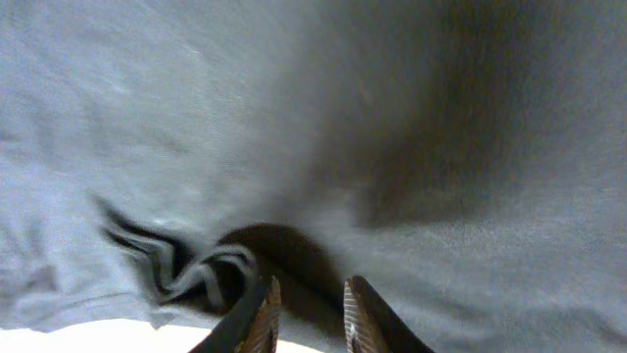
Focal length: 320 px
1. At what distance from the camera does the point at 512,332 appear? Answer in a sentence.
I'd estimate 0.139 meters.
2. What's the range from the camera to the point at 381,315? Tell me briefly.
About 0.067 meters.
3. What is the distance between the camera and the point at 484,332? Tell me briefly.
Roughly 0.144 meters from the viewpoint.
